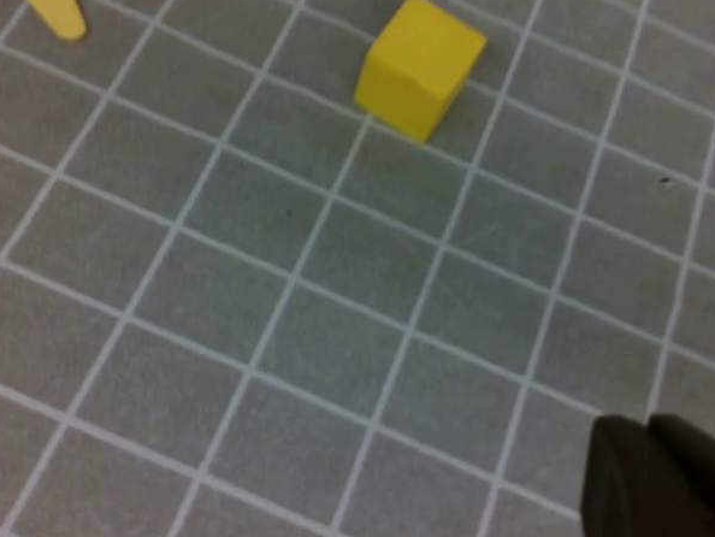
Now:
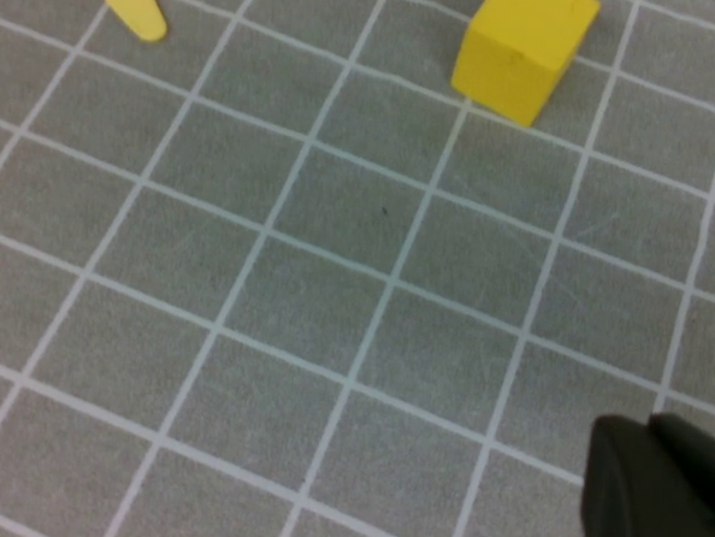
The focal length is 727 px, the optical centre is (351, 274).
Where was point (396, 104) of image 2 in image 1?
[304, 114]
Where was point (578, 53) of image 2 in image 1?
[469, 78]
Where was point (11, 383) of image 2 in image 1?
out of view
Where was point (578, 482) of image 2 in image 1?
[450, 461]
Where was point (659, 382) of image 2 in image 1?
[523, 375]
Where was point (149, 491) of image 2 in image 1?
[56, 468]
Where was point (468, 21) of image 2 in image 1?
[372, 42]
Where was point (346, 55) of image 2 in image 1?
[258, 66]
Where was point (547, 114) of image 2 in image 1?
[439, 132]
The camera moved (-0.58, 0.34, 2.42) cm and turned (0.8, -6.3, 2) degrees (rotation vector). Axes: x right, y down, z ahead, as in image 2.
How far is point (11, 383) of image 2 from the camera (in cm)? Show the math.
Same point in image 1: out of view, so can't triangulate
Estimated depth ~ 23.4 cm
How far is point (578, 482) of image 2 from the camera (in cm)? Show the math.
Same point in image 1: (450, 461)
Lens distortion: small
Without the rotation = (450, 461) rotated by (-0.8, 6.3, -2) degrees = (540, 471)
Shift in x = 540 - 578 = -38 px
Pixels from centre = 540 - 351 = 189 px
Depth = (focal length * move right - pixels from centre * move ahead) / shift = (727 * (-0.58) - 189 * 2.42) / (-38) = (-421.66 - 457.38) / (-38) = -879.04 / (-38) = 23.1 cm
